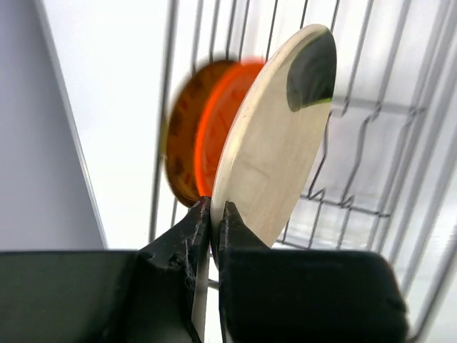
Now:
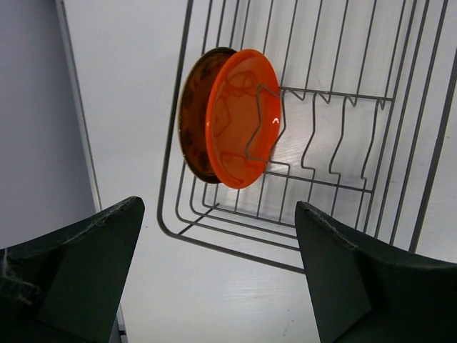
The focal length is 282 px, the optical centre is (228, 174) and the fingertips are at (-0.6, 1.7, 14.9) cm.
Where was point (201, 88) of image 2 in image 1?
[192, 109]
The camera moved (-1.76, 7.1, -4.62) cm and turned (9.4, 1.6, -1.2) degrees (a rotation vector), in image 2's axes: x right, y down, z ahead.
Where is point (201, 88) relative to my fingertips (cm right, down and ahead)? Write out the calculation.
Match in image 1: (192, 109)
Lens distortion: small
With the camera's turn undone = (192, 109) rotated by (-9.4, -1.6, 1.2) degrees = (186, 155)
Disparity in y = 155 − 88 = 67 px
Pixels from centre = 155 − 174 = -19 px
Depth = (focal length × move down − pixels from centre × move ahead) ÷ disparity = (282 × 7.1 − (-19) × (-4.62)) ÷ 67 = (2002.2 − 87.78) ÷ 67 = 1914.42 ÷ 67 = 28.6 cm
Right of the camera = (x − centre x) × depth ÷ focal length = (201 − 228) × 28.6 ÷ 282 = -2.7 cm
Down from the camera = (y − centre y) × depth ÷ focal length = (88 − 174) × 28.6 ÷ 282 = -8.7 cm
From the fingertips = (right, down, depth) − fingertips = (-2.7, -8.7, 28.6) − (-0.6, 1.7, 14.9) = (-2.1, -10.4, 13.7) cm
Would closing now pinch that exact spot? no
